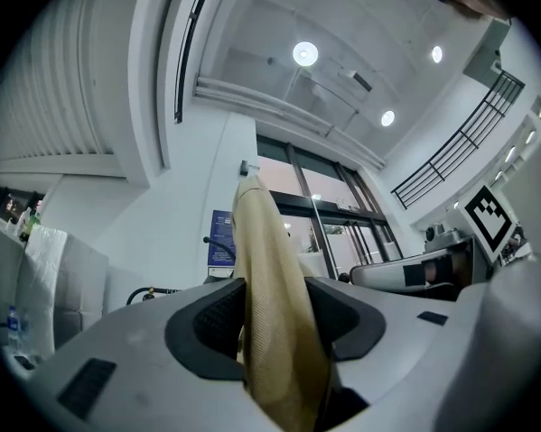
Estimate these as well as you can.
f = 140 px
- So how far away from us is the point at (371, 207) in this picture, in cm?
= 325.2
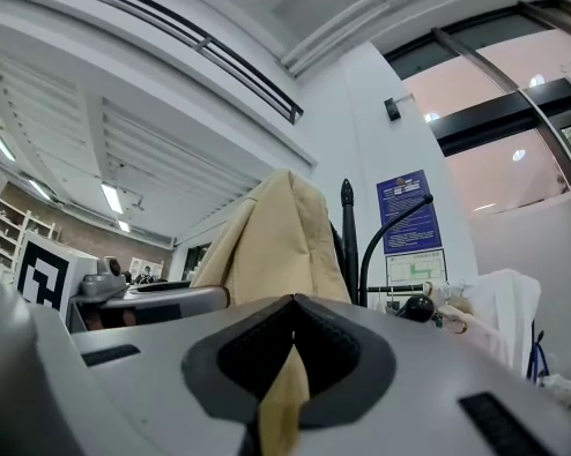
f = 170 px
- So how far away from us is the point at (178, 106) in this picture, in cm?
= 79.4
